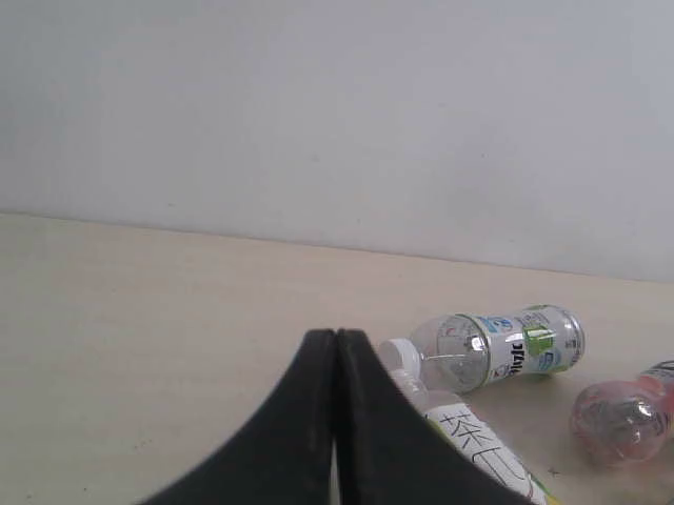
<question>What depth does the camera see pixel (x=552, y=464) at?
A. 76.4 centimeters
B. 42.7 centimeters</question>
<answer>B</answer>
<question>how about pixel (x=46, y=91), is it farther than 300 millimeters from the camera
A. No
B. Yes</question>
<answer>B</answer>
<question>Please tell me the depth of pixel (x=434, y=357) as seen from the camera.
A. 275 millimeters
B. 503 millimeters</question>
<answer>B</answer>
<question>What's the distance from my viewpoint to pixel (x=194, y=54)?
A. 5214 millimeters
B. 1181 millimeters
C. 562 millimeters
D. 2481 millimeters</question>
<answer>C</answer>
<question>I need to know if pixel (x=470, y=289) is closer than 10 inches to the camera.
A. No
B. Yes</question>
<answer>A</answer>
